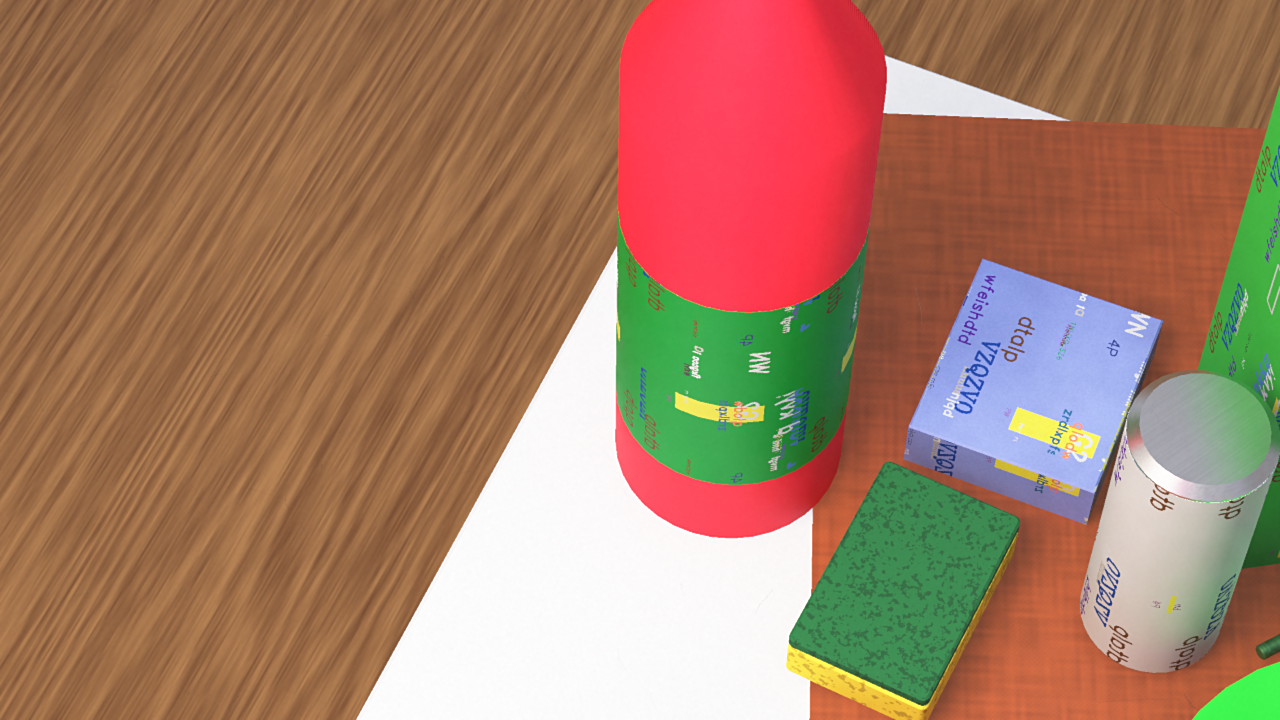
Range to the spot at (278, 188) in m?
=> 2.28 metres
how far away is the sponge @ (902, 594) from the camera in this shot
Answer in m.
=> 1.20 metres
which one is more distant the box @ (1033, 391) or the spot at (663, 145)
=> the box @ (1033, 391)
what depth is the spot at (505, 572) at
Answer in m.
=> 1.23 metres
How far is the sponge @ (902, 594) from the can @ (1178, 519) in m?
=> 0.13 metres
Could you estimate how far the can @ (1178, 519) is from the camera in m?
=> 1.11 metres
